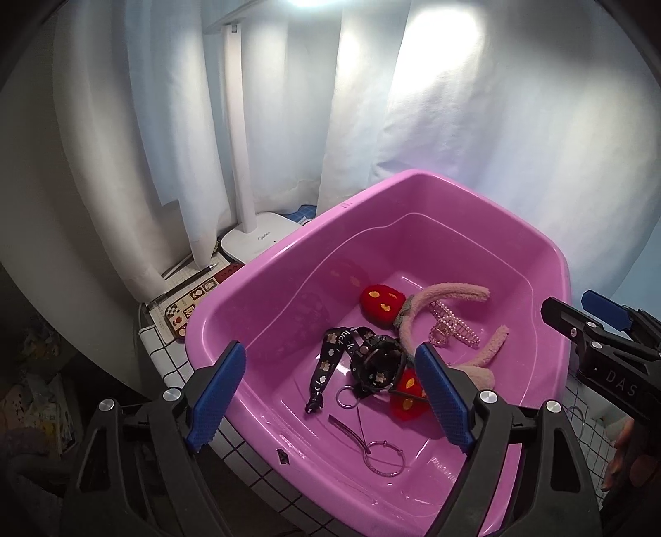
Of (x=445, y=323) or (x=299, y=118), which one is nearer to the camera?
(x=445, y=323)

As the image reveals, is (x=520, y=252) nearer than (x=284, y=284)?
No

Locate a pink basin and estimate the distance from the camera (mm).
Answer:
[289, 247], 196 mm

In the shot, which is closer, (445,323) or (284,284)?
(284,284)

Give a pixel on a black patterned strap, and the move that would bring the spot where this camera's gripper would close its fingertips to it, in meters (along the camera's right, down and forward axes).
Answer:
(339, 349), offset (0.011, 0.059, 0.187)

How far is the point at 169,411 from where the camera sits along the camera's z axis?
0.195ft

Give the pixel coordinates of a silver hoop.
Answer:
[384, 455]

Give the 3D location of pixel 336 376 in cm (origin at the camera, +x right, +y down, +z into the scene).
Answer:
(0.8, 12.7, 30.7)

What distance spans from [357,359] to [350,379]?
0.046 metres

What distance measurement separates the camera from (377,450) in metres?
0.245

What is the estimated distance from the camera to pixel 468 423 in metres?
0.061

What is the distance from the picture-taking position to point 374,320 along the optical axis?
35.8cm

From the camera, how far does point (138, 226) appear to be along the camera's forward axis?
12.53 inches

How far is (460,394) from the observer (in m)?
0.071

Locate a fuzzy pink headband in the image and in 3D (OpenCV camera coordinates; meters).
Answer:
(450, 295), at (0.179, 0.028, 0.351)

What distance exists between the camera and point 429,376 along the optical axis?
0.304 ft

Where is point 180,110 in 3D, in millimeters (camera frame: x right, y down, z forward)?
(-189, -208, 227)

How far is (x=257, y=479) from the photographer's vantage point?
0.212m

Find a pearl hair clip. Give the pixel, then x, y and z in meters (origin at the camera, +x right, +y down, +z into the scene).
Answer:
(452, 330), at (0.170, 0.075, 0.322)

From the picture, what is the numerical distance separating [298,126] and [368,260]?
0.282 meters

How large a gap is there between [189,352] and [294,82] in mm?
423

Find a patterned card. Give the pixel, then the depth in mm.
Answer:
(185,301), 362 mm

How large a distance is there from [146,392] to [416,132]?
0.818m
